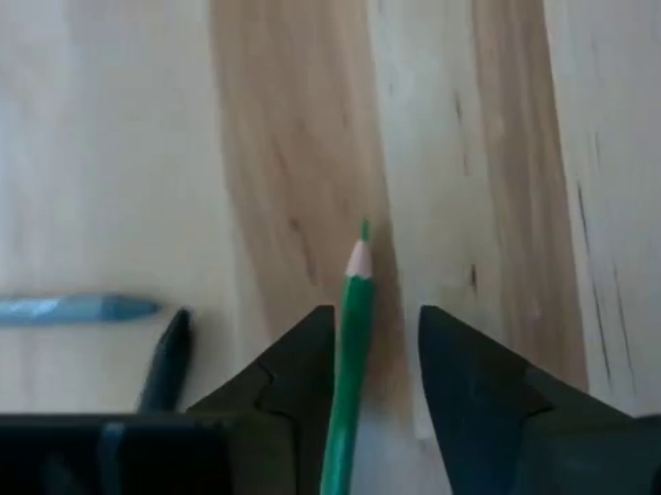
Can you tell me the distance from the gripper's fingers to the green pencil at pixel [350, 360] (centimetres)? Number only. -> 1.1
